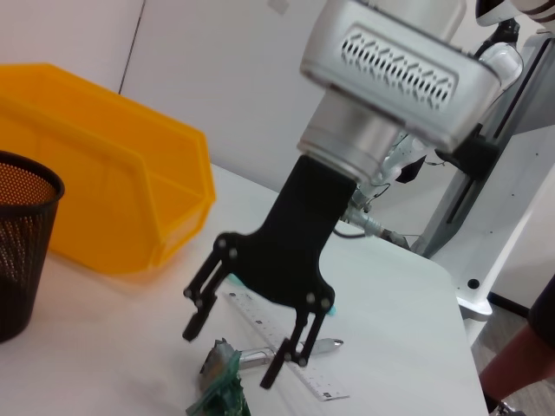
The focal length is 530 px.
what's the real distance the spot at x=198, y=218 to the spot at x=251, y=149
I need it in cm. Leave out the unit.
36.8
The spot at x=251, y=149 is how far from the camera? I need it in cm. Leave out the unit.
87.7
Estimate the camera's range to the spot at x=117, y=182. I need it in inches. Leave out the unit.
16.5
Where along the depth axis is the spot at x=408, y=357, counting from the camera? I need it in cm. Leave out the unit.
53.8
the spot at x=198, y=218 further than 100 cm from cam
no
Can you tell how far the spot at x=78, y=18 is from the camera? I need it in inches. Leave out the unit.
26.7
